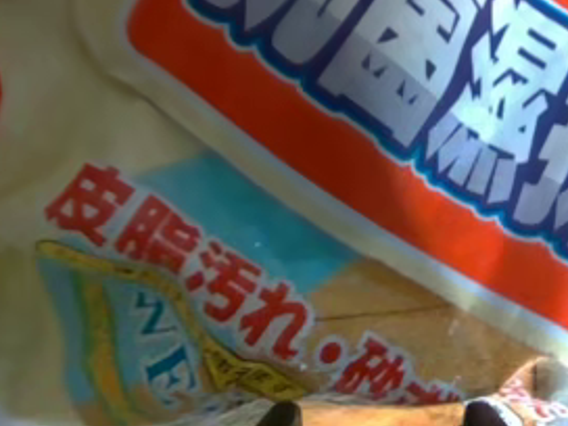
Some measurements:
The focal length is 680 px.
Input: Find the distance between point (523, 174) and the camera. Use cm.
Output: About 8.4 centimeters
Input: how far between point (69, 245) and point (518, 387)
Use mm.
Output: About 62 millimeters
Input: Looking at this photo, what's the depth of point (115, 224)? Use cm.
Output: About 8.3 centimeters
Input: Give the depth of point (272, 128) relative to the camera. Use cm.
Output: About 7.9 centimeters
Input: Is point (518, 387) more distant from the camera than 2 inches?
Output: Yes
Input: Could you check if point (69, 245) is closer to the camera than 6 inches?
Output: Yes
